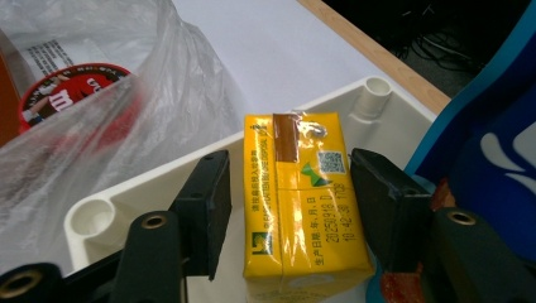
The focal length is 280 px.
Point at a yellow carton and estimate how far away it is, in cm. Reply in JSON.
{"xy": [307, 259], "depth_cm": 8.2}
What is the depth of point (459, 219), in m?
0.067
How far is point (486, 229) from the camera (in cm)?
6.2
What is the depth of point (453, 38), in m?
1.661
